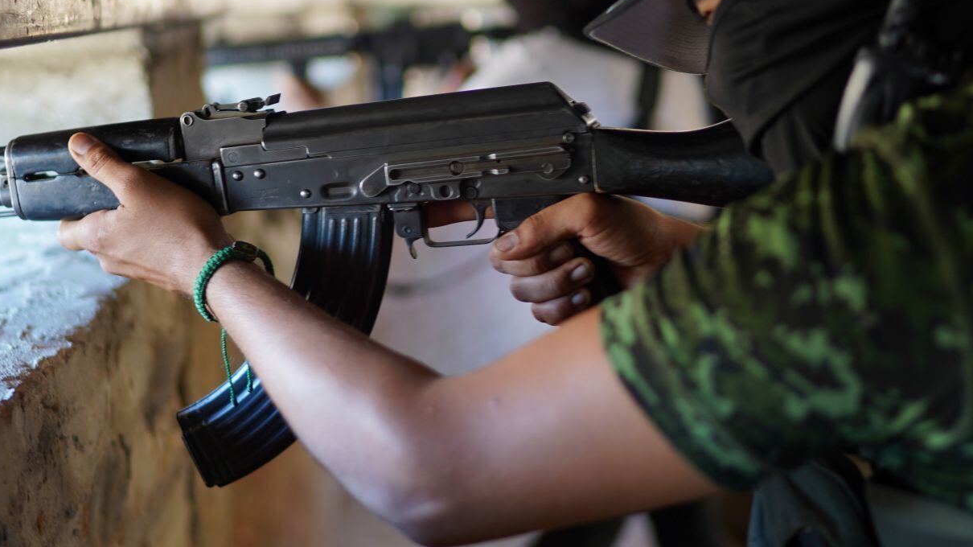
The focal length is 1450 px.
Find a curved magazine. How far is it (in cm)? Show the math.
Position in the image: (330, 287)
Opposite edges: (203, 479), (382, 207)
Size in the image = sqrt((382 - 203)^2 + (479 - 207)^2) = 326 px
Real size ≈ 26.9 cm
Distance from the camera = focal length * real size / size in the image = 1450 * 26.9 / 326 = 119.6 cm
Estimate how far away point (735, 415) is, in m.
0.75
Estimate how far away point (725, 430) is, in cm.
75.7
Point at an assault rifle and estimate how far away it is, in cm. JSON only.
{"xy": [326, 184], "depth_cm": 114.1}
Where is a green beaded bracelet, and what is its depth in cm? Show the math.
Position in the image: (204, 281)
Opposite edges: (232, 403), (234, 243)
Size in the image = sqrt((234 - 232)^2 + (403 - 243)^2) = 160 px
Real size ≈ 11.1 cm
Distance from the camera = focal length * real size / size in the image = 1450 * 11.1 / 160 = 100.6 cm
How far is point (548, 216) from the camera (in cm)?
114.7
